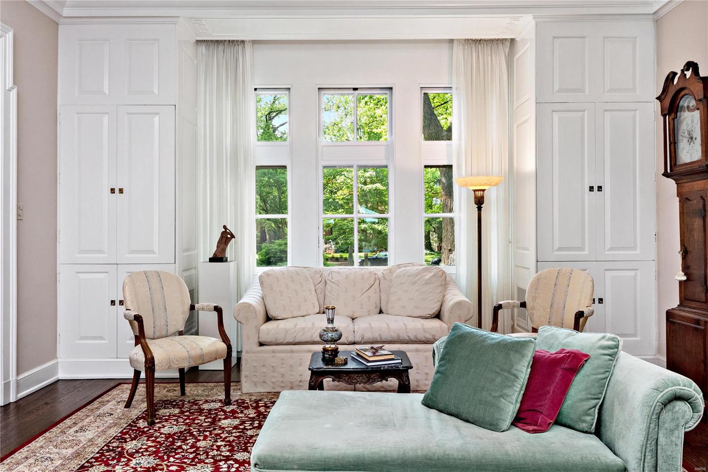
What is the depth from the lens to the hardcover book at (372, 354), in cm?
347.2
